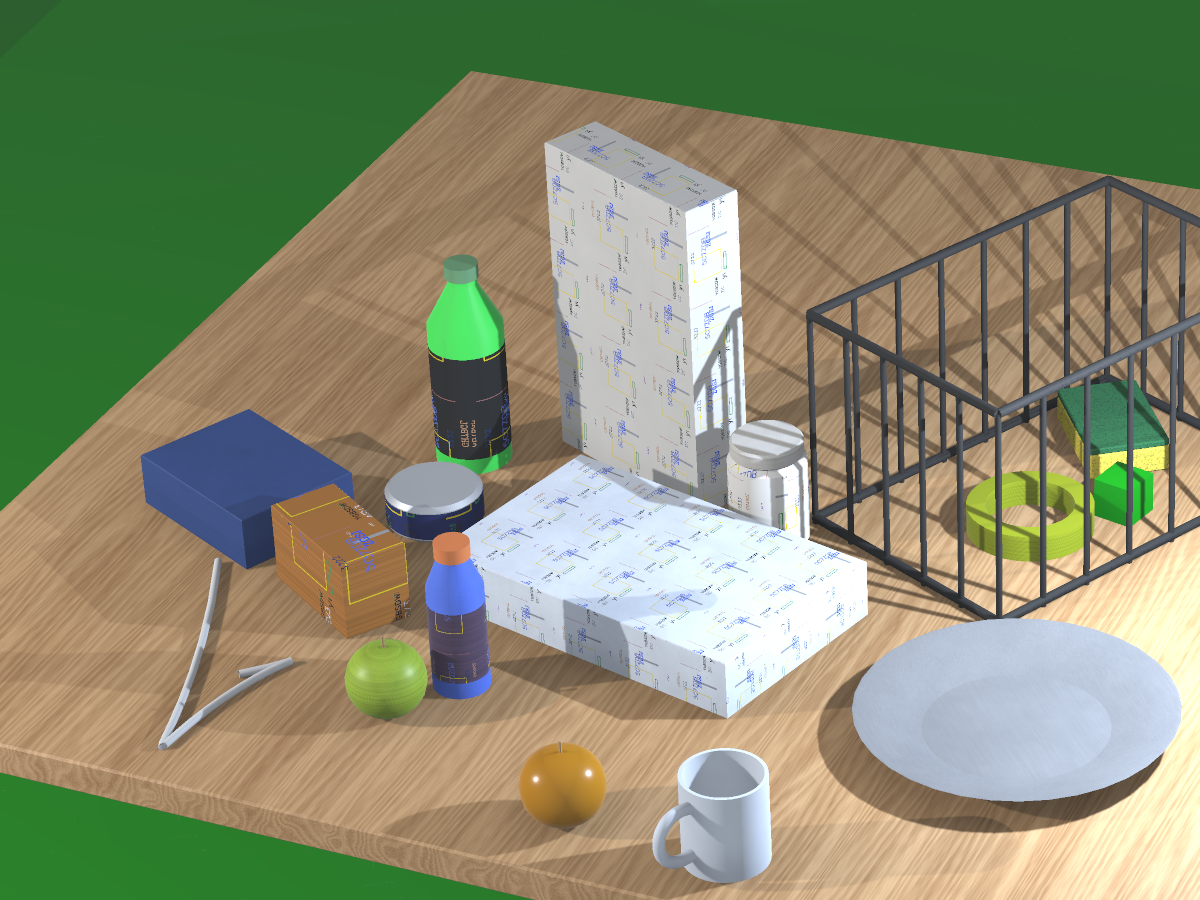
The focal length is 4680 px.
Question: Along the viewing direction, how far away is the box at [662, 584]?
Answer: approx. 384 cm

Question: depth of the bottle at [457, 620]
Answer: approx. 377 cm

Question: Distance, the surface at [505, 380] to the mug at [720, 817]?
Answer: approx. 67 cm

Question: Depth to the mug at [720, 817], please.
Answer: approx. 354 cm

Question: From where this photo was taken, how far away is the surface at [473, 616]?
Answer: approx. 377 cm

